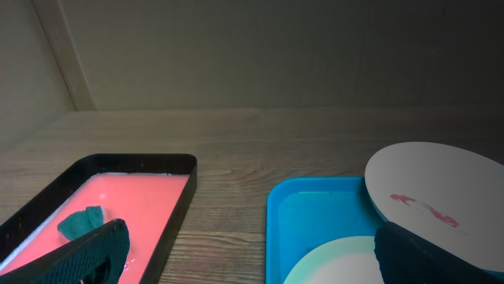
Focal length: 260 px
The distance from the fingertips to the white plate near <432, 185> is 33.2 cm.
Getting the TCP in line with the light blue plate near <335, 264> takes 8.1 cm right and 14.4 cm down.
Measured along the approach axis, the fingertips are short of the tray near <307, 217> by 16.8 cm.
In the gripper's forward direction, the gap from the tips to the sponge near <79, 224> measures 14.8 cm.
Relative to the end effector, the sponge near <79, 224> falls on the left.
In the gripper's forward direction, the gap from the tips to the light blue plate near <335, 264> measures 10.0 cm.
